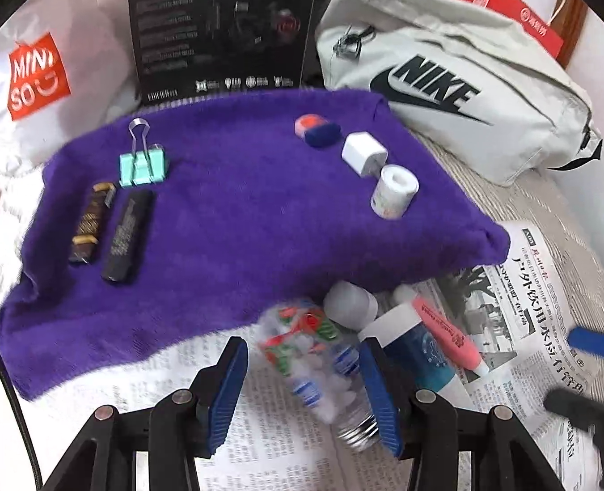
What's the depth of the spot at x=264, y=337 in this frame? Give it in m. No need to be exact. 0.12 metres
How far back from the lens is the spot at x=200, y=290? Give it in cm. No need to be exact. 15 centimetres
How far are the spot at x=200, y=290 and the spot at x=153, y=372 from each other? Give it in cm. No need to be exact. 6 centimetres
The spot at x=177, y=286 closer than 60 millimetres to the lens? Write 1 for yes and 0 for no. 0
